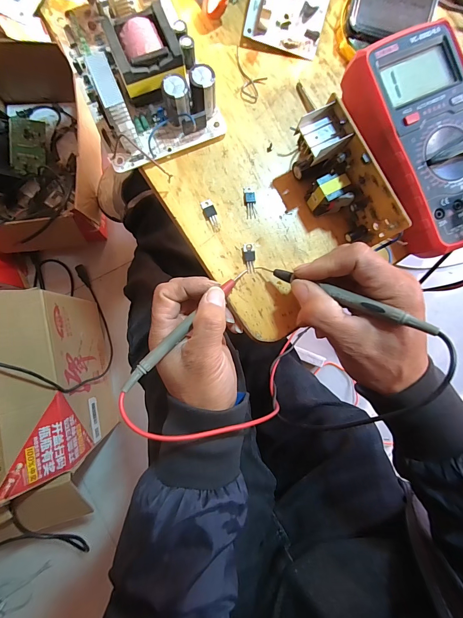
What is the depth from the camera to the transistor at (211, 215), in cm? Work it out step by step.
Edge pixels: (205, 200), (217, 231)
Real size parallel to the image plane ≈ 3.0 cm
Size in the image = √((217 - 205)² + (231 - 200)²) = 33 px
Focal length ≈ 310 px
Depth = focal length × real size / size in the image = 310 × 3.0 / 33 = 28.2 cm
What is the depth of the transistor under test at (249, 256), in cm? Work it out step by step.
Edge pixels: (248, 244), (250, 272)
Real size parallel to the image plane ≈ 2.6 cm
Size in the image = √((250 - 248)² + (272 - 244)²) = 28 px
Depth = focal length × real size / size in the image = 310 × 2.6 / 28 = 28.8 cm
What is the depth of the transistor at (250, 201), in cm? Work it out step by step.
Edge pixels: (248, 187), (249, 219)
Real size parallel to the image plane ≈ 3.0 cm
Size in the image = √((249 - 248)² + (219 - 187)²) = 32 px
Depth = focal length × real size / size in the image = 310 × 3.0 / 32 = 29.1 cm
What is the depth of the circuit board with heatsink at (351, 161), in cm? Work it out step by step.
Edge pixels: (303, 115), (378, 243)
Real size parallel to the image plane ≈ 12.5 cm
Size in the image = √((378 - 303)² + (243 - 115)²) = 148 px
Depth = focal length × real size / size in the image = 310 × 12.5 / 148 = 26.2 cm
